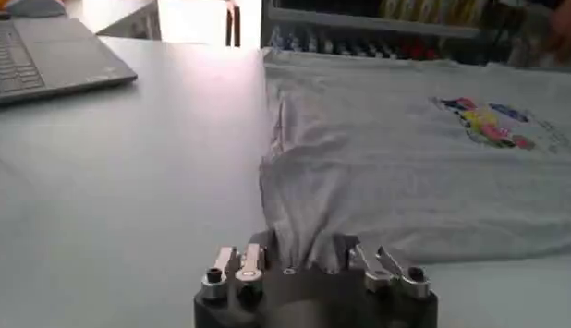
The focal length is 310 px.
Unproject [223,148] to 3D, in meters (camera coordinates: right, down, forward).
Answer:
(-0.064, -0.016, 0.315)

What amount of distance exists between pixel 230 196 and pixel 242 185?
18 millimetres

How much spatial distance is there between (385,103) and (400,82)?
96mm

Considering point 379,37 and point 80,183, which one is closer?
point 80,183

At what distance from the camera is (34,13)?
634 millimetres

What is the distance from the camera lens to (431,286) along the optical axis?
19.9 cm

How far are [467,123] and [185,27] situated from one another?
1.79 m

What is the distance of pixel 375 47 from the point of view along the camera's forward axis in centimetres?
133.6

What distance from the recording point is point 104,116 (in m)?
0.35

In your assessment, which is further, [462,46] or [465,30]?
[462,46]

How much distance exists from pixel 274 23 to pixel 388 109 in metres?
1.24

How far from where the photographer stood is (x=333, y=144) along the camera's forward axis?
12.93 inches

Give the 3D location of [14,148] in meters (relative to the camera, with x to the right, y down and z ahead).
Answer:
(-0.259, -0.015, 0.291)

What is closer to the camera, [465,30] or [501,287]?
[501,287]

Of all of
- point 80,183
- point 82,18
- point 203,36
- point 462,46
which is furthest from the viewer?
point 203,36

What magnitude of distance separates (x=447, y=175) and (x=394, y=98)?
174 mm

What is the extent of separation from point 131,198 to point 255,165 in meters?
0.11

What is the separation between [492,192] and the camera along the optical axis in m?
0.29

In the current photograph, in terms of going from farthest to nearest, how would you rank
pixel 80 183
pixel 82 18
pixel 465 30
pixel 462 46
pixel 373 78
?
pixel 462 46 > pixel 465 30 > pixel 82 18 > pixel 373 78 > pixel 80 183

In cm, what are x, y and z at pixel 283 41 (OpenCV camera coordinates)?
(-1.0, -54.5, 135.9)

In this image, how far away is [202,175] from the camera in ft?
0.91

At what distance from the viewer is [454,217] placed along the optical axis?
0.829 feet

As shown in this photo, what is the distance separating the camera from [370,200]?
0.26 metres
